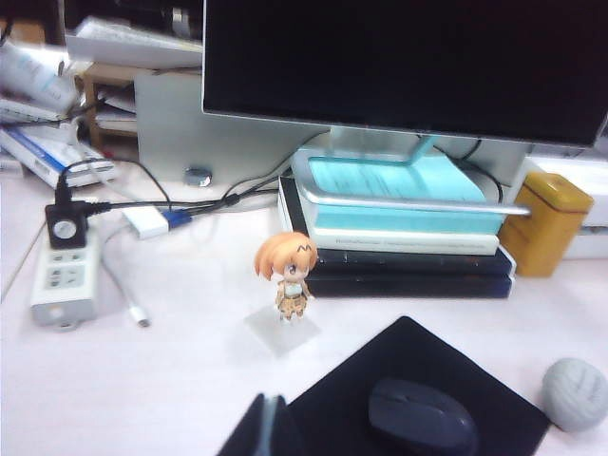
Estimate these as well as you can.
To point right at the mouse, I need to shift 9.6 cm to the right and 24.3 cm down.
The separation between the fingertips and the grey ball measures 42.7 cm.
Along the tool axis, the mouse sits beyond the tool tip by 18.6 cm.
